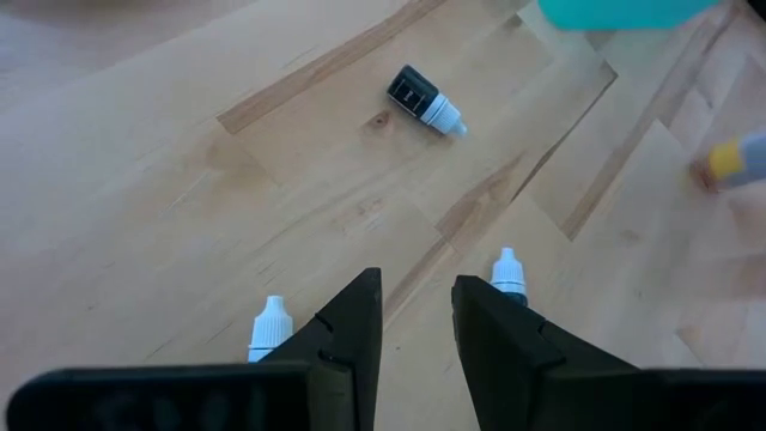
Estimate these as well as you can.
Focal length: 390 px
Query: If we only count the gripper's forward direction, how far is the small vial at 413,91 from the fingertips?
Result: approx. 4.7 inches
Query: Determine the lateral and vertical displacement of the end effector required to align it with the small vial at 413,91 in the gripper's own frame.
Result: right by 0.2 inches; up by 1.9 inches
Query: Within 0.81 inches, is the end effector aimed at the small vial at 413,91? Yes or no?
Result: no
